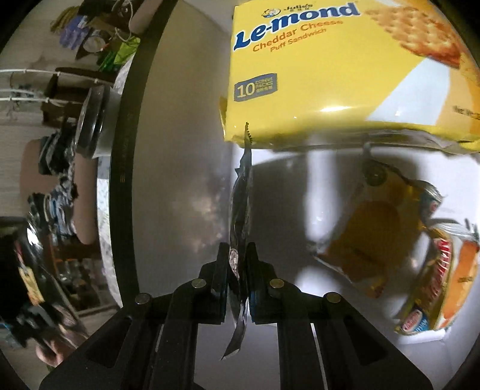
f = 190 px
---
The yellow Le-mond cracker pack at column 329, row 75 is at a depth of 3 in.
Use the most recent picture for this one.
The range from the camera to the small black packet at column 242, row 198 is 4 in.
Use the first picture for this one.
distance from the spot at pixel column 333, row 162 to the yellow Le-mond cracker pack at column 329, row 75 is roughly 3 in
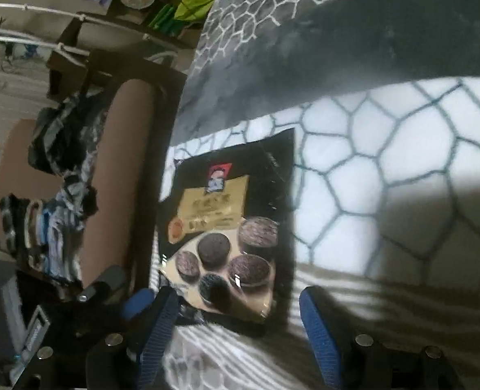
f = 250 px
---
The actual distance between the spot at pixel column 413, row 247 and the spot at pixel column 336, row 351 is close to 2 in.
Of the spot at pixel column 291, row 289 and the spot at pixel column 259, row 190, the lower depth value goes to the spot at pixel column 291, row 289.
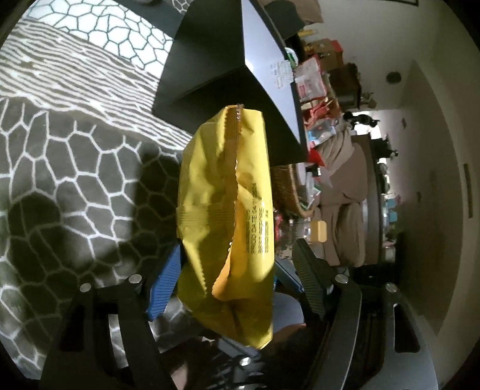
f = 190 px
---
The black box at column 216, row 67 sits 5 in from the camera.
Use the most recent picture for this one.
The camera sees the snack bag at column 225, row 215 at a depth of 4 in.
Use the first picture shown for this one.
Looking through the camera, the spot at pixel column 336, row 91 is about 3 in away.
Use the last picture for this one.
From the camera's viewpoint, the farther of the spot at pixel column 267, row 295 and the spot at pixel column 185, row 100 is the spot at pixel column 185, row 100.
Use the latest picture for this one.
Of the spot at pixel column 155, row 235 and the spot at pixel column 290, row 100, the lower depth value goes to the spot at pixel column 155, row 235.
